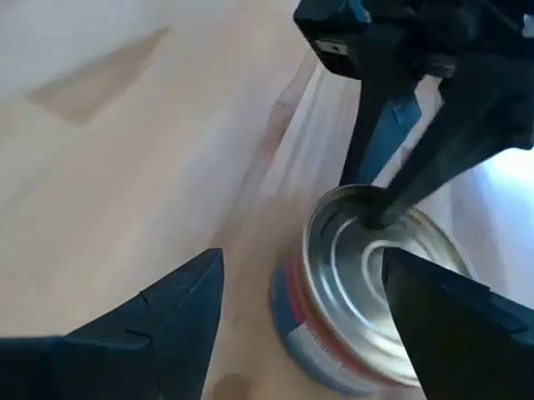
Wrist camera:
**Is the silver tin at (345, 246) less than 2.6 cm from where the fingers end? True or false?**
False.

